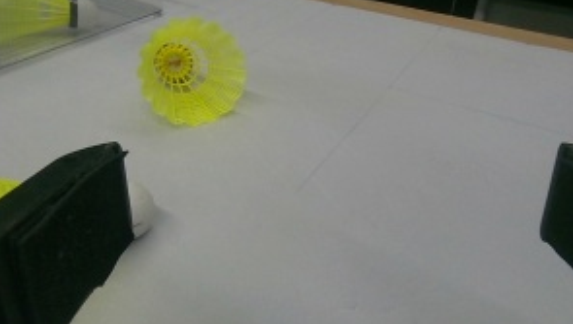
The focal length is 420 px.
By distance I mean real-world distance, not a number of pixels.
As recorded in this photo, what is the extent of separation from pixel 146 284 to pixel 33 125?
0.491 feet

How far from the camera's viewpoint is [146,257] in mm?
182

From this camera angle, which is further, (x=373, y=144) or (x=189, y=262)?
(x=373, y=144)

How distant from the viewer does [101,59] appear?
0.33 m

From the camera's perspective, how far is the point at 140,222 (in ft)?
0.60

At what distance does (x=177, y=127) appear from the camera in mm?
261

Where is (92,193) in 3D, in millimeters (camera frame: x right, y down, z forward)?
(-34, 5, 76)

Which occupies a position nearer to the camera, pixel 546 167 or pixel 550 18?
pixel 546 167

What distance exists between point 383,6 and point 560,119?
23.7 centimetres

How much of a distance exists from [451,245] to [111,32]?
0.34m

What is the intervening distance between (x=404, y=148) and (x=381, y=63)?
116 mm

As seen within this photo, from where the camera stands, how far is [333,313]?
162mm

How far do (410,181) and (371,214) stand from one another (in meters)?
0.04

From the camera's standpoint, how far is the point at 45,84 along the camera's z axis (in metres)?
0.30

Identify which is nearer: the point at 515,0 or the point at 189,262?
the point at 189,262

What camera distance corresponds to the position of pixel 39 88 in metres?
0.30

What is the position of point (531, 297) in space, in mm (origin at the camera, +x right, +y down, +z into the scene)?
(98, 55, 168)

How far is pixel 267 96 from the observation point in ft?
0.96

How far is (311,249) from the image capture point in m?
0.19

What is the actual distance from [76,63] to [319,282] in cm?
26.5

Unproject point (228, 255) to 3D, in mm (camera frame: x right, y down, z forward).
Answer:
(-25, 40, 184)

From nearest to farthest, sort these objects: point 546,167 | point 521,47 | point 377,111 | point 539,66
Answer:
1. point 546,167
2. point 377,111
3. point 539,66
4. point 521,47

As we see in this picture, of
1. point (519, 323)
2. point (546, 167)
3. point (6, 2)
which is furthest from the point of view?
point (6, 2)
